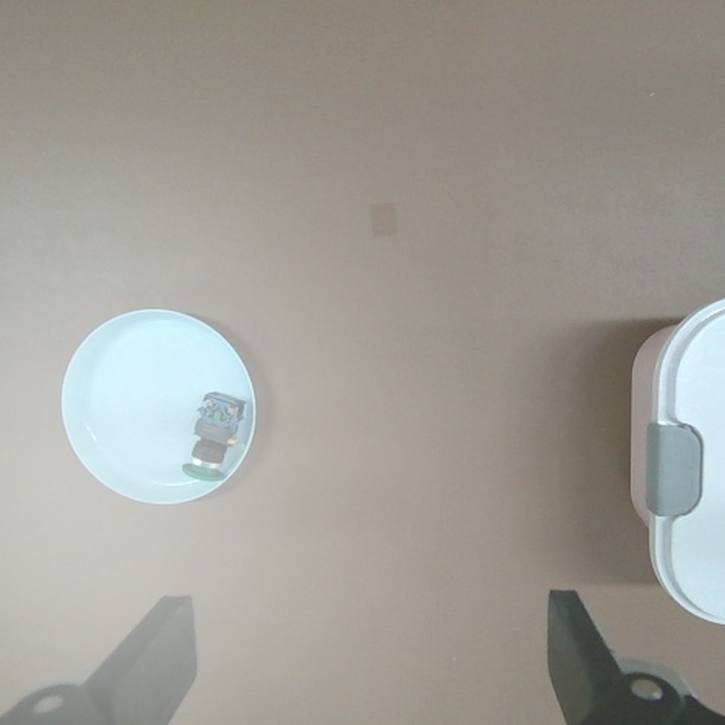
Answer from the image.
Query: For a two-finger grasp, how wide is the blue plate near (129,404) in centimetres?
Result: 18.4 centimetres.
